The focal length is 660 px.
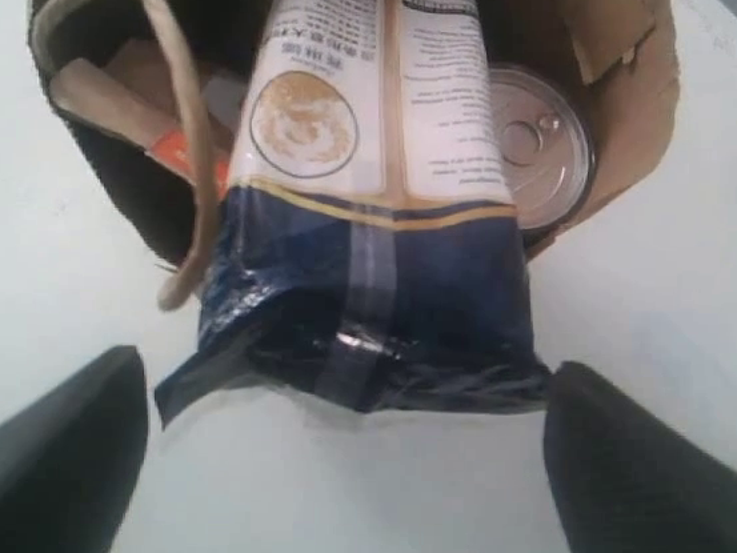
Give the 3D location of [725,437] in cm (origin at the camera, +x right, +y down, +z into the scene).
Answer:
(24.1, 10.8, 46.0)

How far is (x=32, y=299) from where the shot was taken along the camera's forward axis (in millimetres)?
398

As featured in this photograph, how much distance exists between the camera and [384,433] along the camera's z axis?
1.373 feet

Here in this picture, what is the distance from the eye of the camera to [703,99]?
0.525 metres

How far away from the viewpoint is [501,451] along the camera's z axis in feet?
1.410

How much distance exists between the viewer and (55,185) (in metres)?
0.416

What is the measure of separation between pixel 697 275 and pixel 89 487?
479 millimetres

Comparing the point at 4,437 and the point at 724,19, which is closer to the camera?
the point at 4,437

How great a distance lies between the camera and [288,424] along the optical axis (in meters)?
0.409

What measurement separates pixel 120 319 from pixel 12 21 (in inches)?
8.67

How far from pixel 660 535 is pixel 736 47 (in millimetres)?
572

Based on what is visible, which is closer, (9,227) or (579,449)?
(579,449)

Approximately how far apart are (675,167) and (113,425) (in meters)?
0.497

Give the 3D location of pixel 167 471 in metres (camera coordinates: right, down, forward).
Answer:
(-0.117, 0.113, 0.390)

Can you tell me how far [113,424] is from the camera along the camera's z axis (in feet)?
0.339

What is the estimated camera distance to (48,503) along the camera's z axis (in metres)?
0.085

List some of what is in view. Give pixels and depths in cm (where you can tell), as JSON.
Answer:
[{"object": "brown-orange pouch", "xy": [151, 128]}, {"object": "tin can", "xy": [537, 148], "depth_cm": 20.4}]

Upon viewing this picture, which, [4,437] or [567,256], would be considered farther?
[567,256]
